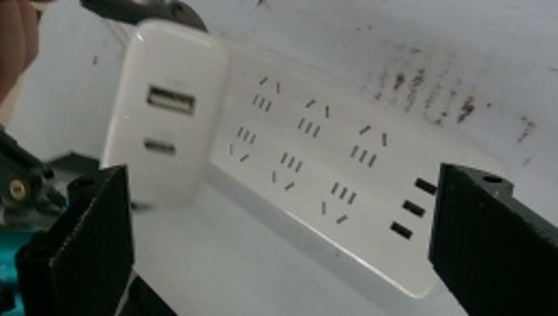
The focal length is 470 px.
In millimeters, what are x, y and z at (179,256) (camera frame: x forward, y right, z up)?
(385, -84, -83)

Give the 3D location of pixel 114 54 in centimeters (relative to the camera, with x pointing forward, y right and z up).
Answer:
(45.9, -16.6, 10.4)

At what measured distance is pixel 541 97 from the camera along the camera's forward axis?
26.9 centimetres

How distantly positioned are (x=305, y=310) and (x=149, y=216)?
169 millimetres

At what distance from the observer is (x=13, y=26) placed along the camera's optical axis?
0.18 meters

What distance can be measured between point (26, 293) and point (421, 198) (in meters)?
0.23

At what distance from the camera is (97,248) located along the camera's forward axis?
0.265 ft

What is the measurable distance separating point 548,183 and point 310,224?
131mm

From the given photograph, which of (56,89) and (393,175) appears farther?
(56,89)

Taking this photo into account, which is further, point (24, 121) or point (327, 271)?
point (24, 121)

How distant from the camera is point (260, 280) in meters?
0.34

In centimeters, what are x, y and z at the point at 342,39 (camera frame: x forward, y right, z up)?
(33.6, 4.4, 8.3)

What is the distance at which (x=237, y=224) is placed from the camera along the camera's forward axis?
1.178 feet

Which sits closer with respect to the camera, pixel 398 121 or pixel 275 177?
pixel 398 121

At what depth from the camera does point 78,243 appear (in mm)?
74

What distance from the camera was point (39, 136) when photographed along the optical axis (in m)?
0.51

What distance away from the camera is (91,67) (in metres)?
0.48

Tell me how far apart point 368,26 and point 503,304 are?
267 millimetres

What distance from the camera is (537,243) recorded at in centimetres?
7.9

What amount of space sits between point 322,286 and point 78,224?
0.860 feet

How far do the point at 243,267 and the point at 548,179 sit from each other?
0.671 ft

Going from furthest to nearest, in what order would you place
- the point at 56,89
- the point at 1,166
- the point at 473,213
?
the point at 56,89 > the point at 1,166 > the point at 473,213

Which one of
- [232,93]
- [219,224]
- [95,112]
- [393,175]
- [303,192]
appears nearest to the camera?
[393,175]
